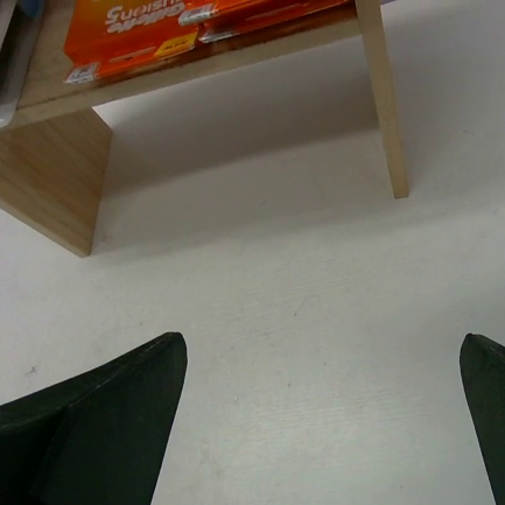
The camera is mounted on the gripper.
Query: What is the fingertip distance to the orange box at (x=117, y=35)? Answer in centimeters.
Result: 27.6 centimeters
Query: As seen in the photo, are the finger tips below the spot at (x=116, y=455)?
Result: no
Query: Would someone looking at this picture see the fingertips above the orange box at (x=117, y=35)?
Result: no
